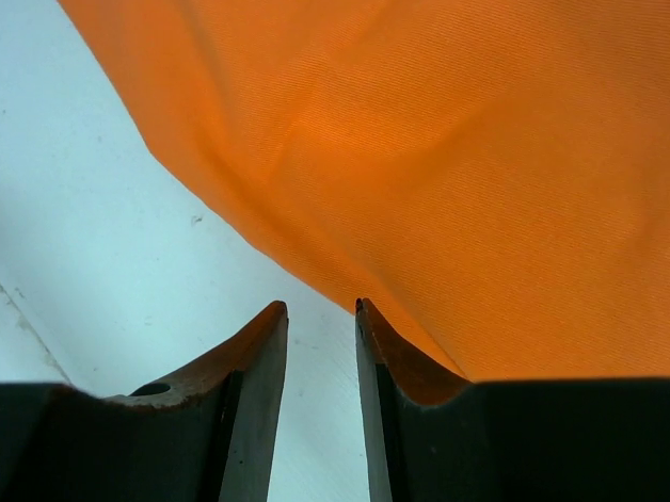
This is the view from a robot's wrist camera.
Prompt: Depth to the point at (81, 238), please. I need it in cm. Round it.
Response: Approximately 33 cm.

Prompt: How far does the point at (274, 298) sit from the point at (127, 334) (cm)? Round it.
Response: Approximately 13 cm.

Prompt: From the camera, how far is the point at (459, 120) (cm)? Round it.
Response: Approximately 21 cm.

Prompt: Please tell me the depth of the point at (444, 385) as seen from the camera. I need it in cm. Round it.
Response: Approximately 7 cm.

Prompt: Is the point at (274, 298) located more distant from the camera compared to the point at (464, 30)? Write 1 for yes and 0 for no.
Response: 1

